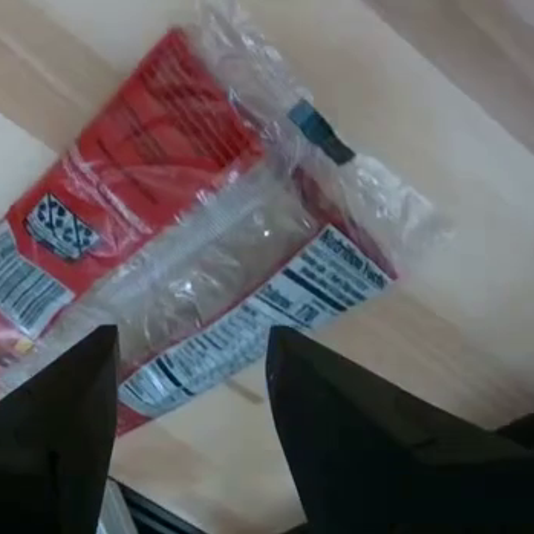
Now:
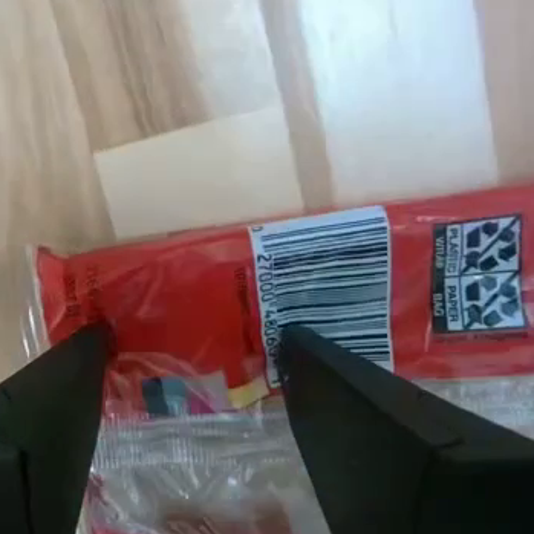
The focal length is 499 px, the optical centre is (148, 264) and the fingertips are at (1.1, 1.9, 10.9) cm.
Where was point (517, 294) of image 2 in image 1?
[84, 225]
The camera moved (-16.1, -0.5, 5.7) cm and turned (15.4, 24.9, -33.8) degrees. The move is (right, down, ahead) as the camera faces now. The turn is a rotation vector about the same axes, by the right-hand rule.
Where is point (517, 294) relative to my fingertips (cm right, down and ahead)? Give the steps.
In image 1: (84, 225)
Lens distortion: small
Corrected for the turn = (84, 225) rotated by (-15.4, -24.9, 33.8) degrees = (-156, 254)
Disparity in x = -156 - 517 = -673 px
Pixels from centre = -156 - 148 = -304 px
Depth = (focal length × move right - pixels from centre × move ahead) / disparity = (499 × (-16.1) - (-304) × 5.7) / (-673) = (-8033.9 - (-1732.8)) / (-673) = -6301.1 / (-673) = 9.4 cm
Right of the camera = (x - centre x) × depth / focal length = (517 - 148) × 9.4 / 499 = 7.0 cm
Down from the camera = (y - centre y) × depth / focal length = (294 - 264) × 9.4 / 499 = 0.6 cm
From the fingertips = (right, down, depth) - fingertips = (7.0, 0.6, 9.4) - (1.1, 1.9, 10.9) = (5.9, -1.3, -1.5) cm
Between the fingers? no
